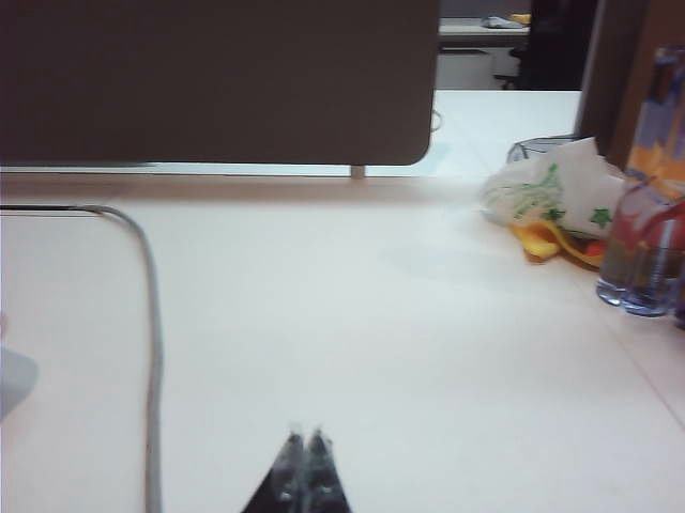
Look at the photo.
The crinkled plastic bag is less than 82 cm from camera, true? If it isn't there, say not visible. yes
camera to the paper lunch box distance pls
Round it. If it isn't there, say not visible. not visible
